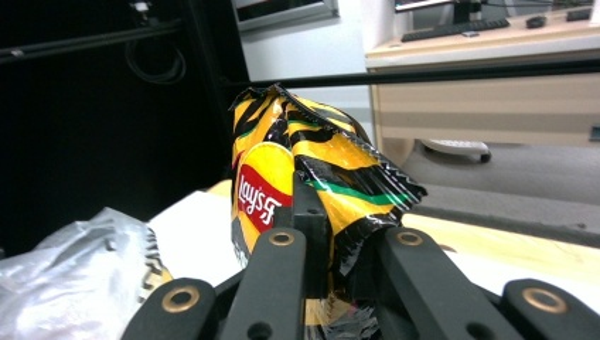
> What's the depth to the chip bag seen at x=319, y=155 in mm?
97 millimeters
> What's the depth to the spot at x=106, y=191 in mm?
1337 millimeters
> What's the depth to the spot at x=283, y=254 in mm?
66 millimeters
